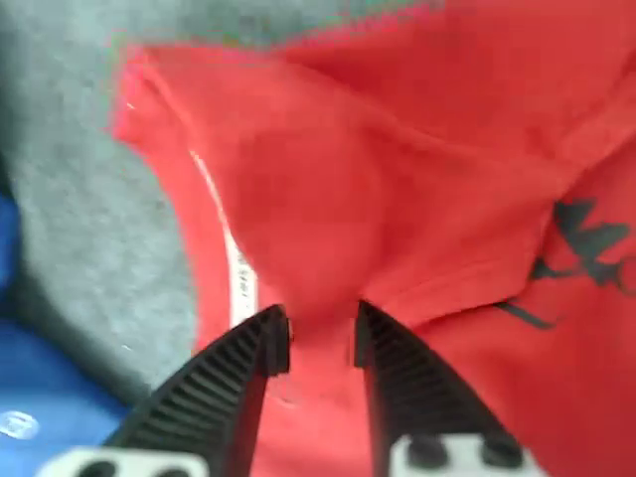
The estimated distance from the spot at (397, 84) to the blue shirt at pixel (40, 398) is 19 cm.
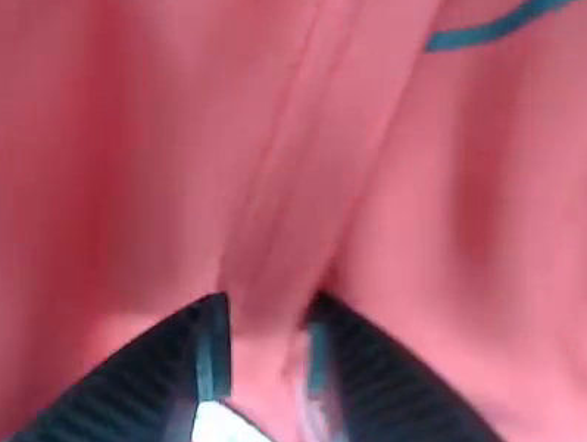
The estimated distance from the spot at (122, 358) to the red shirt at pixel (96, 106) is 5 cm.
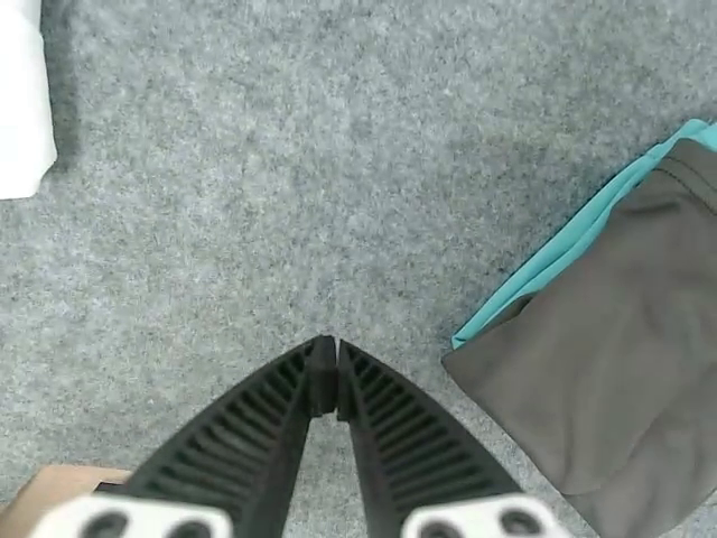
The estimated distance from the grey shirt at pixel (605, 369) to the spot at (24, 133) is 29 cm.
